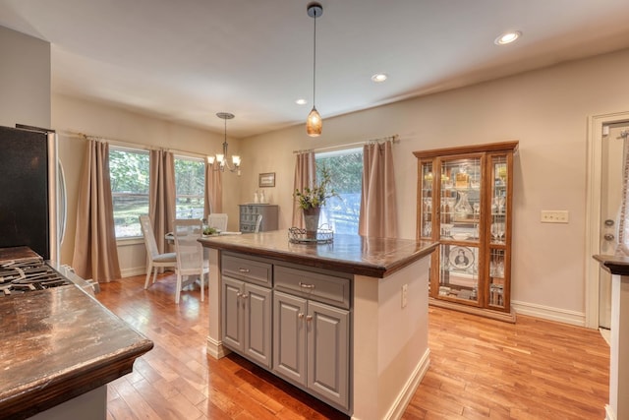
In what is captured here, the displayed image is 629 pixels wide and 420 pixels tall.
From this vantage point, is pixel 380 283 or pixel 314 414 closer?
pixel 380 283

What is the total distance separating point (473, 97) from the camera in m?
3.36

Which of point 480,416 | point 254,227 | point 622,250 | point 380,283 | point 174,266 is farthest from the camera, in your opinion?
point 254,227

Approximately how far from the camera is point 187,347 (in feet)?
7.86

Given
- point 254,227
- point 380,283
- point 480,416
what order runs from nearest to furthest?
1. point 380,283
2. point 480,416
3. point 254,227

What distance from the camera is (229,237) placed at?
229 centimetres

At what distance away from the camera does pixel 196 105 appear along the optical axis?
4.18 m

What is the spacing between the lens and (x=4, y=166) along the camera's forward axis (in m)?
1.66

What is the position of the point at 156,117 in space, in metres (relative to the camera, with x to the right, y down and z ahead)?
(-2.74, -1.60, 4.77)

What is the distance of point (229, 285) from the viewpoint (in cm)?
214

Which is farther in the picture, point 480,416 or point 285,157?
point 285,157

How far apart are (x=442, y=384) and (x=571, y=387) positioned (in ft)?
2.84

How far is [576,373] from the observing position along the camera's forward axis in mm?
2035

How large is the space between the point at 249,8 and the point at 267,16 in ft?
0.50

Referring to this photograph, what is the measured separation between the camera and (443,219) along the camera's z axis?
3340 mm

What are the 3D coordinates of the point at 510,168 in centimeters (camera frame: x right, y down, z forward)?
(206, -43, 289)

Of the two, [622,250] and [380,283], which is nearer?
[380,283]

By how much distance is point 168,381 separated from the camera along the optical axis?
1.94 m

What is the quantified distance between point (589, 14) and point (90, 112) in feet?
19.1

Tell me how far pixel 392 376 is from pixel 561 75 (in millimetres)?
3444

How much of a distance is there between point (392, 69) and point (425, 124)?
1016mm

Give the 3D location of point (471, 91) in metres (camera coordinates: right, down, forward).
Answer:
(1.92, -1.45, 3.38)

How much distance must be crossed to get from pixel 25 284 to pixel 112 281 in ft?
12.7
